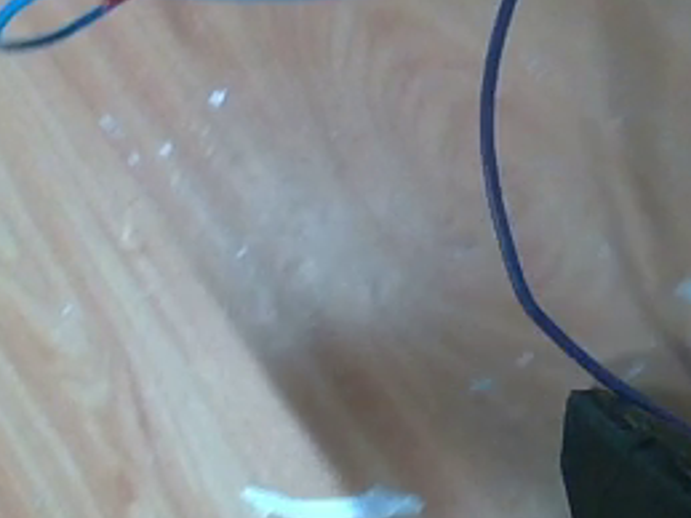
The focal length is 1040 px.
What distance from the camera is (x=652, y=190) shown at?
5.90 inches

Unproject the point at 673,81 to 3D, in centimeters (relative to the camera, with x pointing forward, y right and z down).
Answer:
(14.8, 4.5, -2.5)

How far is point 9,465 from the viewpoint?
213 mm

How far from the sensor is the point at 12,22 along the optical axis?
208 millimetres

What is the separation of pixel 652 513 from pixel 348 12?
0.094 m

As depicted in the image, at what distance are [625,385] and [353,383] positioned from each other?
0.145 ft

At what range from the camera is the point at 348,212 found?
0.173 m

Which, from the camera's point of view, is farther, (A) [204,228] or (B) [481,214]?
(A) [204,228]

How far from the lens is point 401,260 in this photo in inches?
6.63

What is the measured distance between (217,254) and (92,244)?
30 mm

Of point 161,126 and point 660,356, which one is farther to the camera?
point 161,126

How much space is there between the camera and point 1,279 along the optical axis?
0.693 feet

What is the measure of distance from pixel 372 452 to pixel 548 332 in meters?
0.036

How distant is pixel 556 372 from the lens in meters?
0.157

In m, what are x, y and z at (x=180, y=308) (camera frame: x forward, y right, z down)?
(0.190, -0.031, 0.009)

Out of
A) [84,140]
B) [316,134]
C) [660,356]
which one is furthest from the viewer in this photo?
[84,140]

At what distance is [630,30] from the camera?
0.150 metres

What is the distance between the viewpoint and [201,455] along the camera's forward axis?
18.9 centimetres

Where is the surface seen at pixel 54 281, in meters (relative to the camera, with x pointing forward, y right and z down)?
(0.204, -0.058, 0.005)

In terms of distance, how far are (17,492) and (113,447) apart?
3.0 cm

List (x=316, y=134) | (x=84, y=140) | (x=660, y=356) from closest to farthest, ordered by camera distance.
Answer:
1. (x=660, y=356)
2. (x=316, y=134)
3. (x=84, y=140)

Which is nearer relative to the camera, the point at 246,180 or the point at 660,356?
the point at 660,356
